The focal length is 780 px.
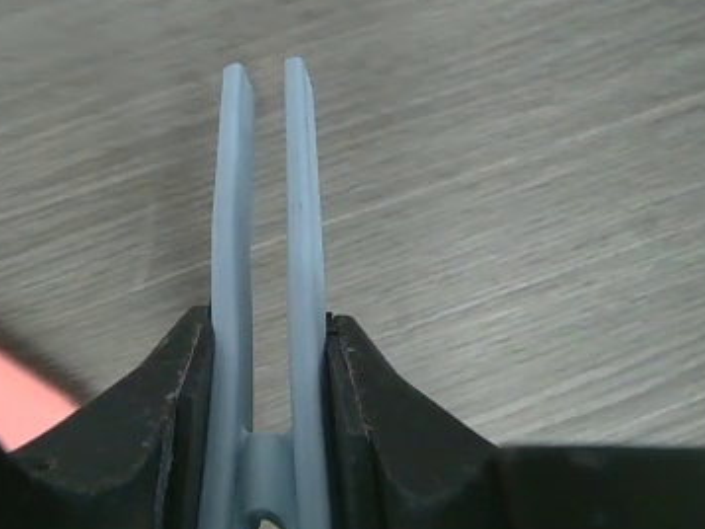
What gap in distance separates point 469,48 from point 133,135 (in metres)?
0.106

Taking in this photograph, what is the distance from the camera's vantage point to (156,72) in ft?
0.739

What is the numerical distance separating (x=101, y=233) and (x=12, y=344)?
1.63 inches

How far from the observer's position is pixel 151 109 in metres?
0.225

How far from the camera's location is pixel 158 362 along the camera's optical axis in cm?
11.2

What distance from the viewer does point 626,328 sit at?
0.813 ft

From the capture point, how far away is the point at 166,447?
0.084 metres

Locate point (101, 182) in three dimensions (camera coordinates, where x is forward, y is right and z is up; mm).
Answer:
(223, -74, 24)

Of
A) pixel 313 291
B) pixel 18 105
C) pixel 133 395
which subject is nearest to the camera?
pixel 133 395

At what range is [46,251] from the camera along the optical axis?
0.725 ft

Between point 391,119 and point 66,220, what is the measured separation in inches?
4.02

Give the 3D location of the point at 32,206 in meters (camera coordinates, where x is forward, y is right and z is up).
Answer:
(0.220, -0.094, 0.017)

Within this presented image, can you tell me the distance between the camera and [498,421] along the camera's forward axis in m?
0.242

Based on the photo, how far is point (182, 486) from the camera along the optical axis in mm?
93

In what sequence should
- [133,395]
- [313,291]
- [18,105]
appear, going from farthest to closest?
[18,105] → [313,291] → [133,395]

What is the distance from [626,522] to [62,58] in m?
0.223

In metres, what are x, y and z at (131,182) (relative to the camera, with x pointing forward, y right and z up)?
(0.224, -0.066, 0.024)

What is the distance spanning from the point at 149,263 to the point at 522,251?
0.113m

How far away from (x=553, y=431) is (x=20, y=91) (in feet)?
0.627

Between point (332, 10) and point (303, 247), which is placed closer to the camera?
point (303, 247)

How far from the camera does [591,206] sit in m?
0.246

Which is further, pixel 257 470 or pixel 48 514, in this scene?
pixel 257 470

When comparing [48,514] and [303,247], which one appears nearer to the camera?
[48,514]
